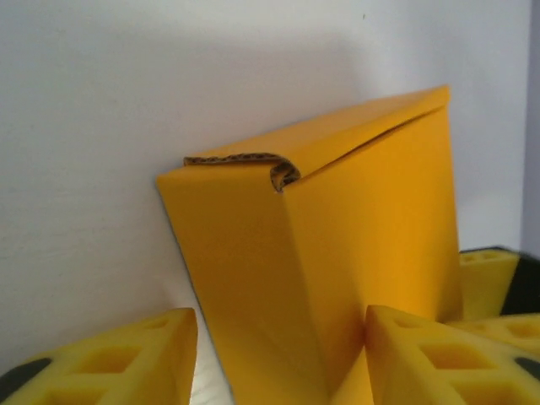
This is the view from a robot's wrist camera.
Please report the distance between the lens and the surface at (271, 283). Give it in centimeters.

About 7.8 centimeters

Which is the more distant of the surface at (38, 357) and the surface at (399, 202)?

The surface at (399, 202)

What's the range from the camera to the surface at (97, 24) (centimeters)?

About 7.7 centimeters

